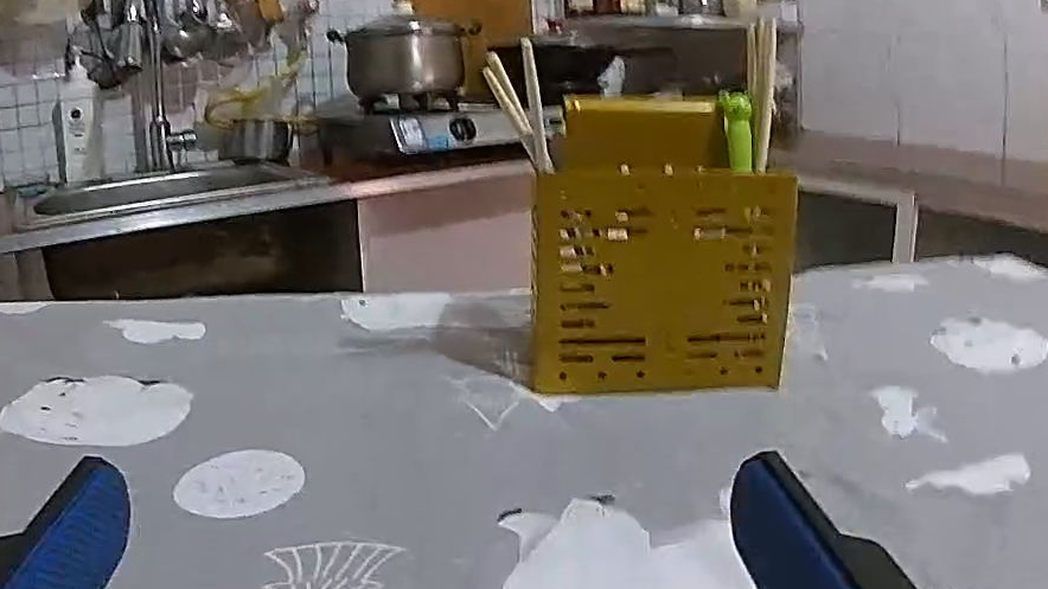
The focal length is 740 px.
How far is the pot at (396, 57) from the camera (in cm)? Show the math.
Real span ~ 16.2 cm
Opposite edges: (402, 14), (406, 95)
Span in the image = sqrt((406 - 402)**2 + (95 - 14)**2) = 81 px
Distance from the camera = focal length * real span / span in the image = 740 * 16.2 / 81 = 148.0 cm
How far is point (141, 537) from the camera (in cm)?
27.7
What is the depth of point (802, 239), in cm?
147.4
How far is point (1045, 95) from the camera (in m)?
1.296
